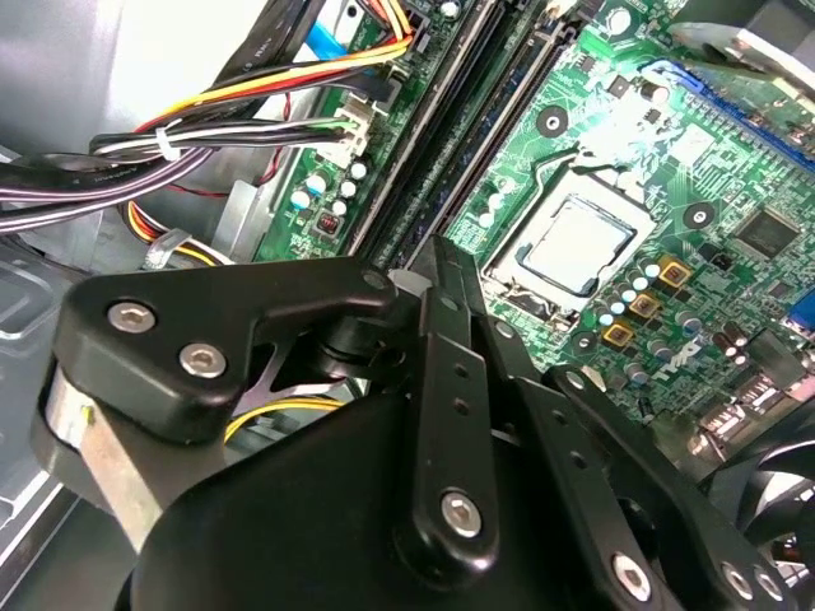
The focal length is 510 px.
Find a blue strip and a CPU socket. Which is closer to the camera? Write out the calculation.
Blue strip: pixel (321, 41), depth ≈ 14.8 cm
CPU socket: pixel (583, 228), depth ≈ 20.8 cm
Depths: 14.8 < 20.8
Closer: blue strip
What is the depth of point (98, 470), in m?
0.07
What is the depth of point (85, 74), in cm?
21.1
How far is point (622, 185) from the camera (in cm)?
19.9
